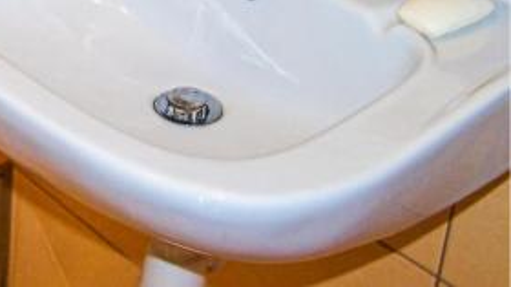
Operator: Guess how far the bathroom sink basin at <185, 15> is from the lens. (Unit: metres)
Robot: 1.58 m
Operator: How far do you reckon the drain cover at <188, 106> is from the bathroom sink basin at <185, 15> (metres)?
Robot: 0.12 m
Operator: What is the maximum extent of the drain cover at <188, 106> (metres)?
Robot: 0.06 m
